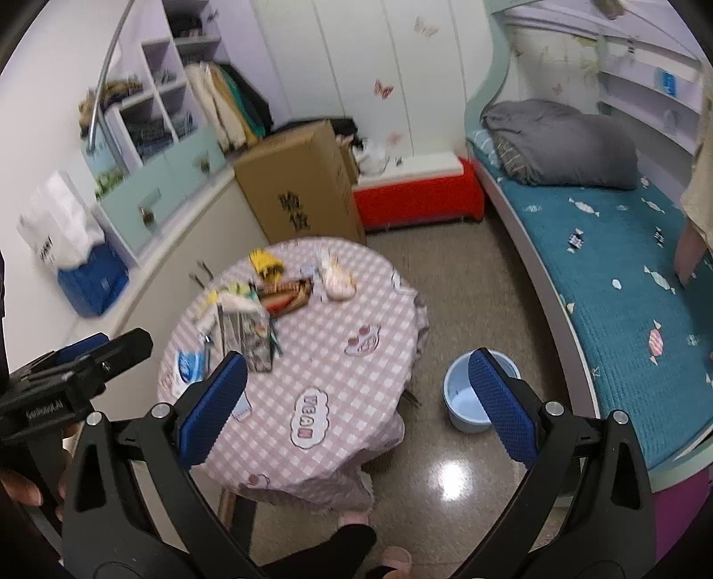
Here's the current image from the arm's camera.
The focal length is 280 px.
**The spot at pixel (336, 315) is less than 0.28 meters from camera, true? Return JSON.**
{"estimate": false}

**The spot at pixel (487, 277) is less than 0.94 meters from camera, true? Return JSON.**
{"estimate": false}

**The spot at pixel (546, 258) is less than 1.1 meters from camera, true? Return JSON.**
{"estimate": true}

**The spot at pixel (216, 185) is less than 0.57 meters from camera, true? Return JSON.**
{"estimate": false}

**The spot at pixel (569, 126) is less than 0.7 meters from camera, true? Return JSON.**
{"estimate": false}

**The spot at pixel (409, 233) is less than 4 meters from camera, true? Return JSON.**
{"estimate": true}

